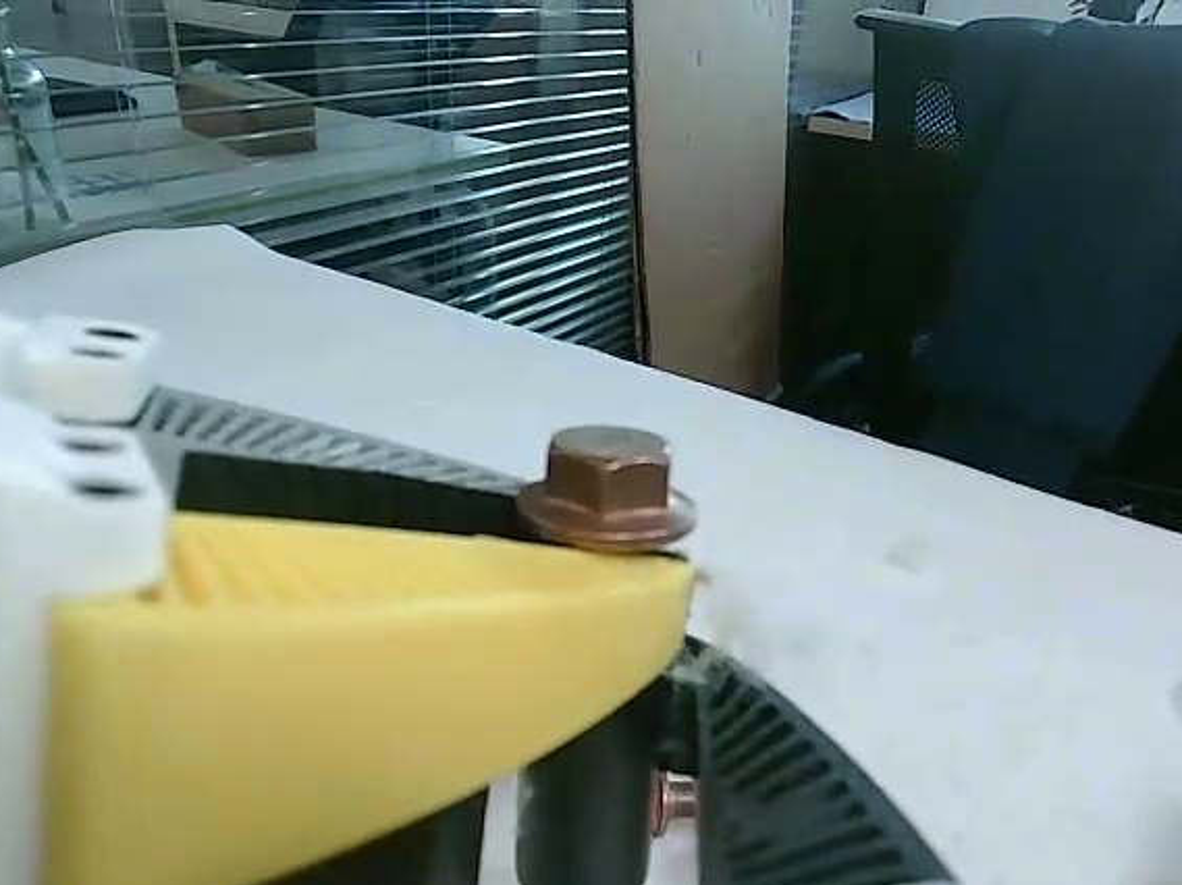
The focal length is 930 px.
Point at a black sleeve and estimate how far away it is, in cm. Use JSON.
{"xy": [586, 807], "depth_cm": 12.2}
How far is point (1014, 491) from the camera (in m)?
0.456
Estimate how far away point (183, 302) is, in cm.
60.2
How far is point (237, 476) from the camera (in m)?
0.092
